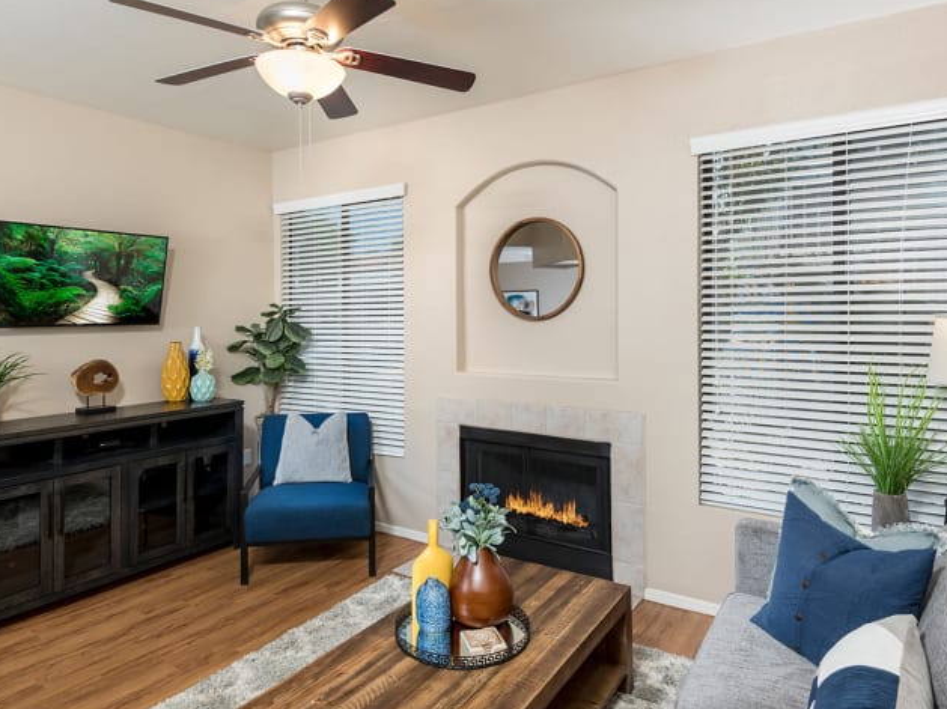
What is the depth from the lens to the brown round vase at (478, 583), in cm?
212.5
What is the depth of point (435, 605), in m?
2.055
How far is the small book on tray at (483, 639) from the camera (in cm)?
203.5
